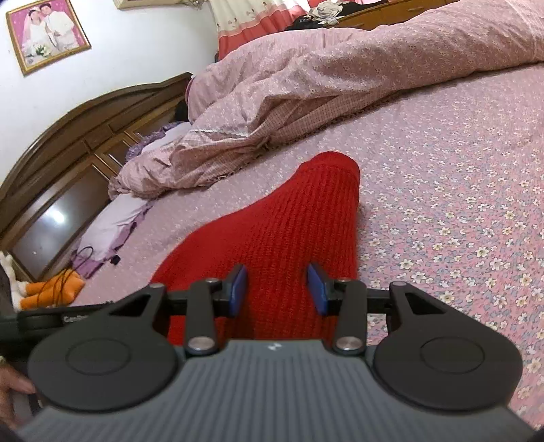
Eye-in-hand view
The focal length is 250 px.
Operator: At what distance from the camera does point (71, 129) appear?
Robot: 1008 mm
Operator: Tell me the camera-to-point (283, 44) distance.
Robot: 925 mm
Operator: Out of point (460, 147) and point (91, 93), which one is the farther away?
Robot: point (91, 93)
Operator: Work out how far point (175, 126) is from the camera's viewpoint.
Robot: 1448 mm
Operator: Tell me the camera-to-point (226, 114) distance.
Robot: 638 mm
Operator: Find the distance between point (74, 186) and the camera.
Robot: 959 mm
